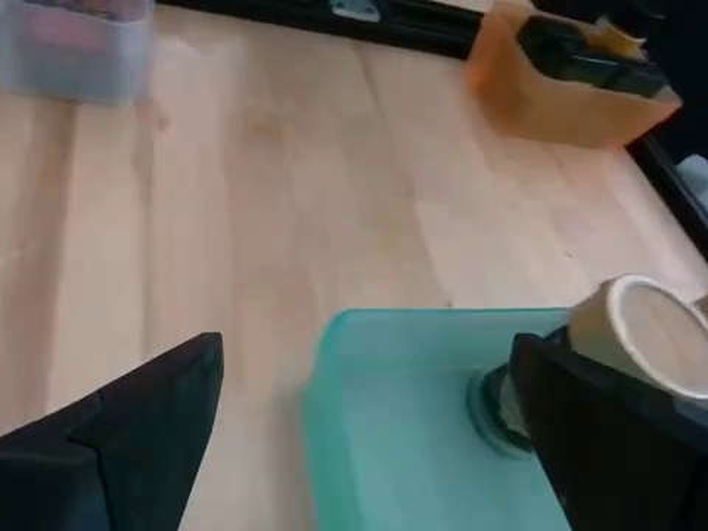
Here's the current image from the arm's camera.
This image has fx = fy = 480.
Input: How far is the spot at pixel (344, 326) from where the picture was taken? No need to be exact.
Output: The depth is 209 millimetres.
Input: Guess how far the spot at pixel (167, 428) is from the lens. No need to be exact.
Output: Roughly 75 millimetres from the viewpoint.
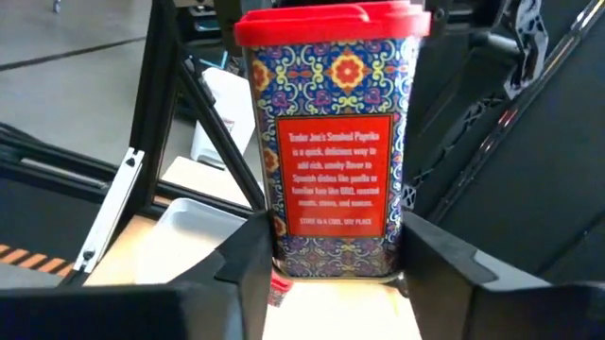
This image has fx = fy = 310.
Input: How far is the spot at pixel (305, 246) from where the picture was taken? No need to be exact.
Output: The depth is 93 millimetres.
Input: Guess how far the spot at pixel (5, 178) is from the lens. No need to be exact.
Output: Roughly 409 millimetres from the viewpoint.
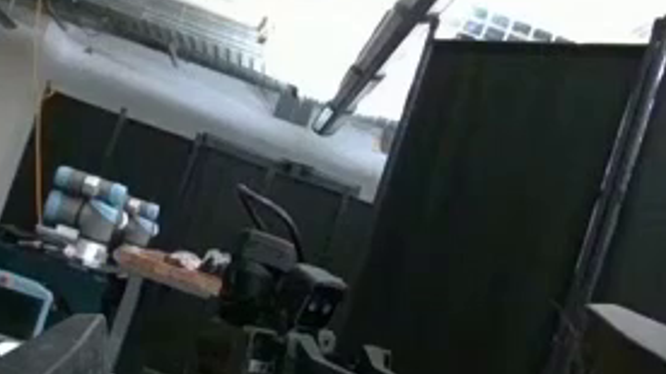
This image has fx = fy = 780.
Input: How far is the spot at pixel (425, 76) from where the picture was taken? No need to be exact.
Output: The depth is 1807 millimetres.
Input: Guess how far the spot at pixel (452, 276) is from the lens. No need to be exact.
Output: Roughly 1617 millimetres from the viewpoint.
